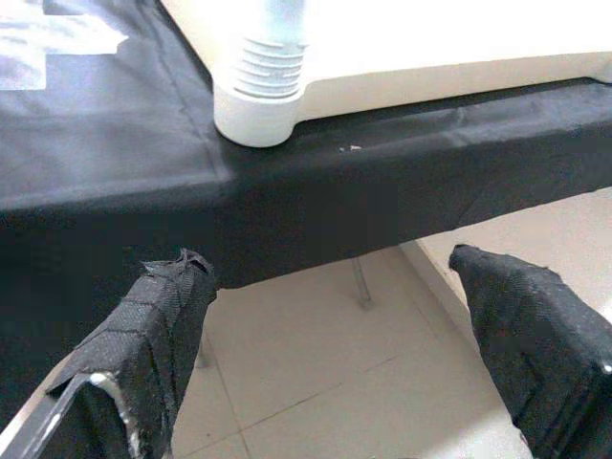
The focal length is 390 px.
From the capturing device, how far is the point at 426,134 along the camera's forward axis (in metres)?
0.316

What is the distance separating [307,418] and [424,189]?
68.4 centimetres

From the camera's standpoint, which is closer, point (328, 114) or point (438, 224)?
point (328, 114)

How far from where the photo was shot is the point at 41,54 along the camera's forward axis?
10.14 inches

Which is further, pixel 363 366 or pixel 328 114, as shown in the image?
pixel 363 366

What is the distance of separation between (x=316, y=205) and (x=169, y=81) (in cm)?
13.9

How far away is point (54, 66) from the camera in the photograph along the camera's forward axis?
10.03 inches

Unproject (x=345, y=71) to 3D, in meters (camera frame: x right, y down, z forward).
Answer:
(0.026, -0.116, 0.277)

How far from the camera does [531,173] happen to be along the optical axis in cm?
40.8

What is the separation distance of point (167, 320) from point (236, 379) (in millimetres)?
850

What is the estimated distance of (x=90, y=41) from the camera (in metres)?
0.278

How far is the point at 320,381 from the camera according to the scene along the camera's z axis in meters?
0.886

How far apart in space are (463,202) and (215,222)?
0.252 meters

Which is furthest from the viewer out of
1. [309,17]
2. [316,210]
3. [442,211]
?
[442,211]

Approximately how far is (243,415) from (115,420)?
0.850 m

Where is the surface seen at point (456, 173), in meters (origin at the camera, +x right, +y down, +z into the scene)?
(0.131, -0.052, 0.344)

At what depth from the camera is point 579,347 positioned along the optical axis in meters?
0.063

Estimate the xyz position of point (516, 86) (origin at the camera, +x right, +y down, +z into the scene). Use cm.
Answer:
(22.9, -16.0, 42.3)

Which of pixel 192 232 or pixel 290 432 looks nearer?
pixel 192 232

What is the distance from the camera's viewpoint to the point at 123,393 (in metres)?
0.061

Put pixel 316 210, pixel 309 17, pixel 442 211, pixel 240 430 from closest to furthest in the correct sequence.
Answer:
pixel 309 17
pixel 316 210
pixel 442 211
pixel 240 430

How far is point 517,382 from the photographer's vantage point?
7.7 centimetres

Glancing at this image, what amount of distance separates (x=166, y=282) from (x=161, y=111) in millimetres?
209
